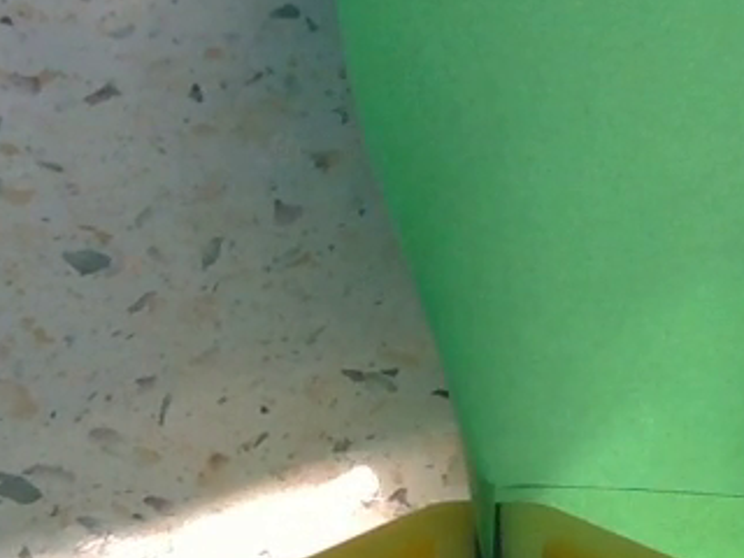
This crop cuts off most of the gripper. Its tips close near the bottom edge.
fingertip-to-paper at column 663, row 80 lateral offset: Right by 2 cm.
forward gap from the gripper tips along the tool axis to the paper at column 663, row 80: 4 cm.
